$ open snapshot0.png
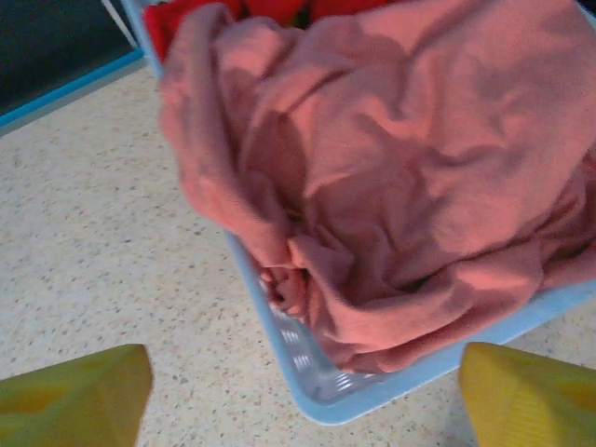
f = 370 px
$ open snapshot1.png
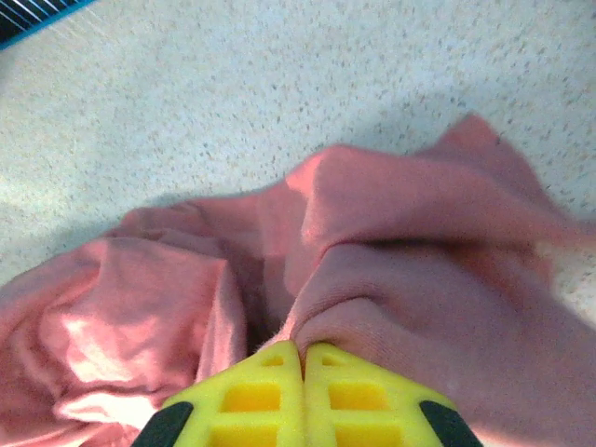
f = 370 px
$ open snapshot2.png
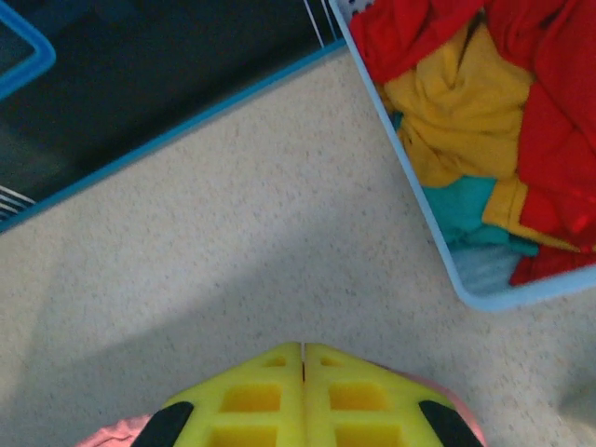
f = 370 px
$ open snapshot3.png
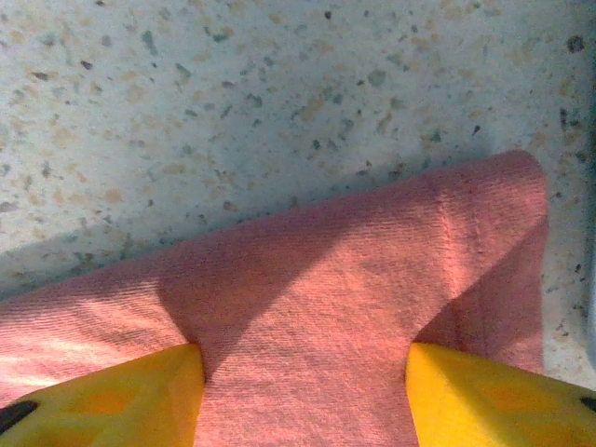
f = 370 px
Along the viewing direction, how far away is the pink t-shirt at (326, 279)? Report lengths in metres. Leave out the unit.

0.084

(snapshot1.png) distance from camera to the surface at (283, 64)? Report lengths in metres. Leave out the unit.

0.308

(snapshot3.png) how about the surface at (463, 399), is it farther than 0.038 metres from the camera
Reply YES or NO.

YES.

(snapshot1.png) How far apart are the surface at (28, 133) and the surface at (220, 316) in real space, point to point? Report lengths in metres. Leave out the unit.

0.402

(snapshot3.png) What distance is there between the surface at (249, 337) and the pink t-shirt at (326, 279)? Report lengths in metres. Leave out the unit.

0.024

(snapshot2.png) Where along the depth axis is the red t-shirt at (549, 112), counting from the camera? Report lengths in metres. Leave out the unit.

0.249

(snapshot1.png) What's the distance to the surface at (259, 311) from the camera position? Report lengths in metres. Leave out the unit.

0.245

